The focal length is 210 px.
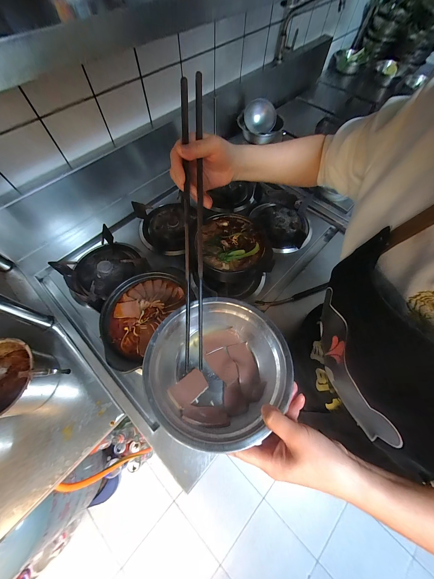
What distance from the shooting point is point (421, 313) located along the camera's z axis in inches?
7.78

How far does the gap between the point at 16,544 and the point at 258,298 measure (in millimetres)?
932

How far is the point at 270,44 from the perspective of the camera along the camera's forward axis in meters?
0.836

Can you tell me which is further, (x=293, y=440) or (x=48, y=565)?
(x=48, y=565)

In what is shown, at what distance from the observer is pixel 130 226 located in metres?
0.696

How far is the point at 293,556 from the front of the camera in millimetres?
907

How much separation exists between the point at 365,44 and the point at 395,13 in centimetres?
14.3

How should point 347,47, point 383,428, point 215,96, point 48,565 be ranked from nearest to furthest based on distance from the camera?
point 383,428, point 215,96, point 48,565, point 347,47

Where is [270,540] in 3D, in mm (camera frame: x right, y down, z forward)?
(238, 1120, 938)

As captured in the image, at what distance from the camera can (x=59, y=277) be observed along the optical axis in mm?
610

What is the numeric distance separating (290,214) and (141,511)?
1399 millimetres

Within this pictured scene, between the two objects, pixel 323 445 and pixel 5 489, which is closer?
pixel 323 445

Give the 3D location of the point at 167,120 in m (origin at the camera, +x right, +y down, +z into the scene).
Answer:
(-0.173, -0.595, 0.740)

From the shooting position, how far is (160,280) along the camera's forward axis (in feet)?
1.573

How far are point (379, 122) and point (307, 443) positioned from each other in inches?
15.82

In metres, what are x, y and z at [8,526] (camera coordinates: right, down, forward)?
(-0.390, 0.443, 0.393)

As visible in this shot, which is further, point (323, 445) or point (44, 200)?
point (44, 200)

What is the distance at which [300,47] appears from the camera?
0.967 m

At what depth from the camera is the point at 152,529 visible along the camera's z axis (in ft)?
3.039

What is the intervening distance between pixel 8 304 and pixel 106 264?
8.72 inches

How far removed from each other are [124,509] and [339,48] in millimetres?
2640

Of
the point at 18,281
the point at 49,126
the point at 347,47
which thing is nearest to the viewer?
the point at 49,126

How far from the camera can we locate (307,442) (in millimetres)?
211
